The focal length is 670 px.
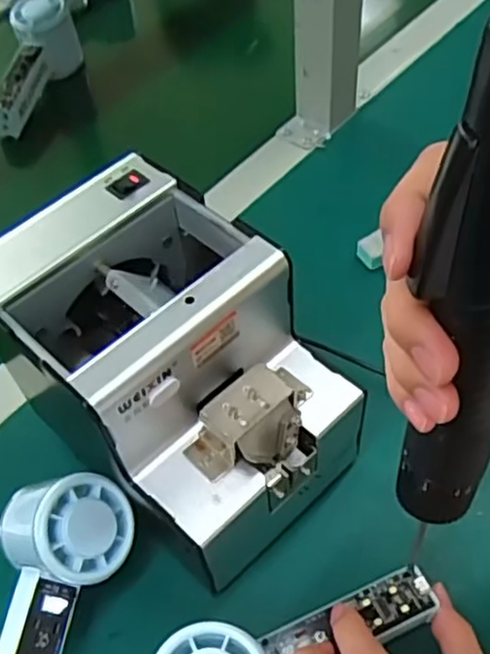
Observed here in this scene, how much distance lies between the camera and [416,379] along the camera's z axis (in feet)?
0.751

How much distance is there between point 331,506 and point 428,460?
161 millimetres

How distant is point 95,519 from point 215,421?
89mm

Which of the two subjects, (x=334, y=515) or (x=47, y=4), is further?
(x=47, y=4)

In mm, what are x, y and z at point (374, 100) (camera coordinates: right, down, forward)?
(120, -207, 649)

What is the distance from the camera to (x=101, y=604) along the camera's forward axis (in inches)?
14.71

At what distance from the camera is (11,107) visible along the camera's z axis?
0.665 m

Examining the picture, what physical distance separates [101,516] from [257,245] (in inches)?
6.50

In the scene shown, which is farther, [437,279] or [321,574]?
[321,574]

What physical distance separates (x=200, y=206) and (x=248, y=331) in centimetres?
7.2

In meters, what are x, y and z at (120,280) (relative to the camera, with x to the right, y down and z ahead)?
(-0.064, -0.023, 0.352)

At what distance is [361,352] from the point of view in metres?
0.606

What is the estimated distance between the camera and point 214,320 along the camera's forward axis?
0.321 m

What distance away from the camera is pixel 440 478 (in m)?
0.267

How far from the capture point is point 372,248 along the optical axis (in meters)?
0.518

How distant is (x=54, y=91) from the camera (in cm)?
73.8

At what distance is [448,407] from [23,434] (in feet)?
1.034

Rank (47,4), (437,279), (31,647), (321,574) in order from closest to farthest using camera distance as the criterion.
(437,279)
(31,647)
(321,574)
(47,4)

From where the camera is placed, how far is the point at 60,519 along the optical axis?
1.121 feet

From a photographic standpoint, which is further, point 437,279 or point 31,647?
point 31,647

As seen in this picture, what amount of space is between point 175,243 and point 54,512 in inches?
6.48

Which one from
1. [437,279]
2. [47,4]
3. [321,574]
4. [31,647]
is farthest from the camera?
[47,4]

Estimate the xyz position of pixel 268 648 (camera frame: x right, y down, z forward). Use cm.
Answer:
(1.2, 16.0, 31.8)
